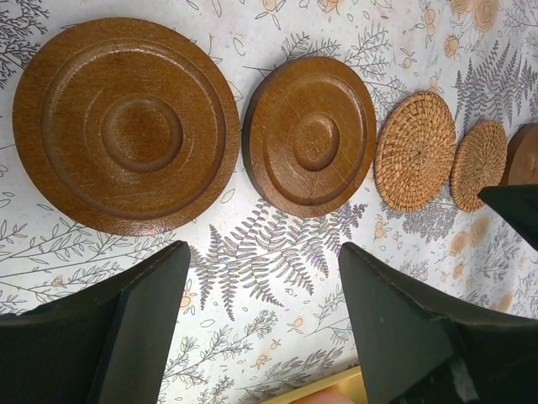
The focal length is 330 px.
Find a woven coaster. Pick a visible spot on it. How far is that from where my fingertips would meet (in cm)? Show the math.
Where the fingertips would meet: at (262, 247), depth: about 14.9 cm
Woven coaster: at (415, 151), depth: about 28.6 cm
Forward = object depth - fingertip depth = 28.6 - 14.9 = 13.7 cm
Right of the fingertips: about 13.1 cm
Down from the fingertips: about -6.7 cm
Total distance = sqrt(forward^2 + right^2 + down^2) = sqrt(13.7^2 + 13.1^2 + (-6.7)^2) = 20.1 cm
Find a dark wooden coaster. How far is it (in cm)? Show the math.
Position in the image: (126, 119)
Opposite edges: (126, 18), (126, 234)
Apparent size = 234 - 18 = 216 px
True size: about 10.5 cm
Depth = focal length * true size / apparent size = 330 * 10.5 / 216 = 16.0 cm
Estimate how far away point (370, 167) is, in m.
0.254
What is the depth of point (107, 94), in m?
0.157
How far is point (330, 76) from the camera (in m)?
0.217
